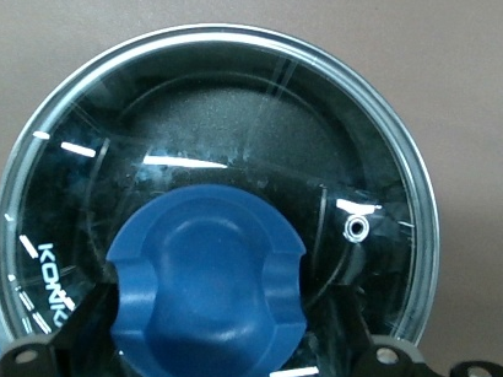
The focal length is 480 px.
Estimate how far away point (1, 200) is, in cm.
18.2
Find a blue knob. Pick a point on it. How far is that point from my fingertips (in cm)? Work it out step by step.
Where the fingertips would meet: at (221, 303), depth ~ 16.4 cm
Blue knob: at (207, 295), depth ~ 13.7 cm
Ahead = object depth - fingertip depth = 13.7 - 16.4 = -2.7 cm
Right of the fingertips ~ -0.2 cm
Down from the fingertips ~ -1.3 cm
Distance = sqrt(ahead**2 + right**2 + down**2) = sqrt((-2.7)**2 + (-0.2)**2 + (-1.3)**2) = 3.0 cm
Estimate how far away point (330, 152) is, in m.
0.20
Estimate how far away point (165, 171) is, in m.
0.20
